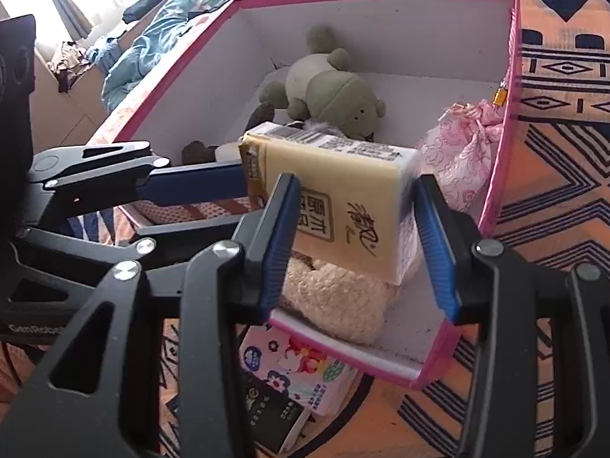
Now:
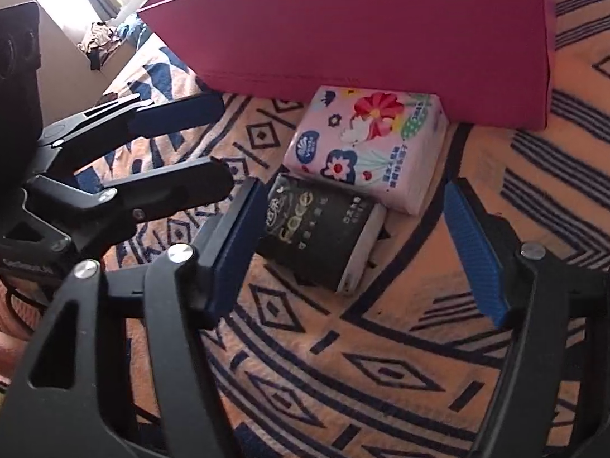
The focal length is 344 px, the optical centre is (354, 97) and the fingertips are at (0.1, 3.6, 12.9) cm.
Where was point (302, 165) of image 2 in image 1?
[249, 370]
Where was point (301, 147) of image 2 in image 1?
[248, 357]
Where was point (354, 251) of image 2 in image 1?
[289, 433]
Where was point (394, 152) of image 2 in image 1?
[317, 388]
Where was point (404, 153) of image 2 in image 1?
[324, 390]
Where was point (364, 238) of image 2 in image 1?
[296, 425]
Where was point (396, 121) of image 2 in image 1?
[320, 364]
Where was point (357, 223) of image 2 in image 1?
[290, 420]
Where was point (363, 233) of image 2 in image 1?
[295, 424]
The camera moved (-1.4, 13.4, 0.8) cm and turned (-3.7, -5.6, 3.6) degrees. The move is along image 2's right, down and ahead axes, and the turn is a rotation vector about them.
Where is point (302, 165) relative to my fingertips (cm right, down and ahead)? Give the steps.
Same point in image 1: (249, 370)
Lens distortion: too large to triangulate
Depth ≈ 17.0 cm
Right of the camera = (x - centre x) × depth / focal length = (302 - 354) × 17.0 / 344 = -2.6 cm
Down from the camera = (y - centre y) × depth / focal length = (165 - 97) × 17.0 / 344 = 3.4 cm
Offset = (right, down, depth) - fingertips = (-2.6, 3.4, 17.0) - (0.1, 3.6, 12.9) = (-2.7, -0.2, 4.1) cm
If I closed now, would that point be between the fingertips? no
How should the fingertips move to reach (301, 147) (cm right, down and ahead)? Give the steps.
Same point in image 1: (248, 357)
Lens distortion: too large to triangulate
Depth ≈ 17.6 cm
Right of the camera = (x - centre x) × depth / focal length = (301 - 354) × 17.6 / 344 = -2.7 cm
Down from the camera = (y - centre y) × depth / focal length = (147 - 97) × 17.6 / 344 = 2.6 cm
Offset = (right, down, depth) - fingertips = (-2.7, 2.6, 17.6) - (0.1, 3.6, 12.9) = (-2.8, -1.0, 4.7) cm
If I closed now, would that point be between the fingertips? no
